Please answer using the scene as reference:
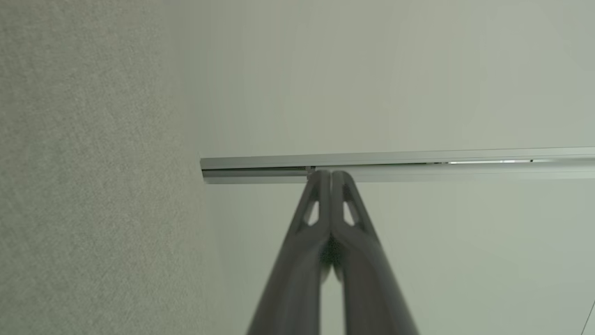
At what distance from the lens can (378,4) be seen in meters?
0.520

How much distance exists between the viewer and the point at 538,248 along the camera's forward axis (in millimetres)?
691

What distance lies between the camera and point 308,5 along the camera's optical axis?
53.7cm

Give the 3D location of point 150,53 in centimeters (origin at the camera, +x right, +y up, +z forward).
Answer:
(-12.7, 9.9, 30.7)

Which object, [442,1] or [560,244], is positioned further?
[560,244]

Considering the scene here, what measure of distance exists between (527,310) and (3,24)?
98.8 centimetres

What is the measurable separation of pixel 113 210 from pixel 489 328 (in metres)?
0.872

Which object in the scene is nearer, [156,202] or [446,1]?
[156,202]

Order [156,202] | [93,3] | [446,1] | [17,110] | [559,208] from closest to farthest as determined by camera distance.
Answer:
[17,110], [93,3], [156,202], [446,1], [559,208]

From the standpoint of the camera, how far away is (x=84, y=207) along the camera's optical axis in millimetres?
222

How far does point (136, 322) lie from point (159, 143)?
14.5 cm

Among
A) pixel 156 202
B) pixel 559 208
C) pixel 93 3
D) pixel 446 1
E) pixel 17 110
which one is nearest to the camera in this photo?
pixel 17 110

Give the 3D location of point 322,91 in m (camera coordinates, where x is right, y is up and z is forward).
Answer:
(0.045, 0.134, 0.594)

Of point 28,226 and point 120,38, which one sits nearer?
point 28,226

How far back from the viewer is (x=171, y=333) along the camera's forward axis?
0.320 meters

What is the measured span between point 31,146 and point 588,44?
28.43 inches

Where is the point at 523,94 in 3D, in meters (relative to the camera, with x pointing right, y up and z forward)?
(0.398, 0.128, 0.552)

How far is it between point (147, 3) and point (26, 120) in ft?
0.554

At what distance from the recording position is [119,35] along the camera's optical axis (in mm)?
264

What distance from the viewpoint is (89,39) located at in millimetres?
231

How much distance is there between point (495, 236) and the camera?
691 millimetres

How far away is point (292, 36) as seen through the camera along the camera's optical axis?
1.840 feet

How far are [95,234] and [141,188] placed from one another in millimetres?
60
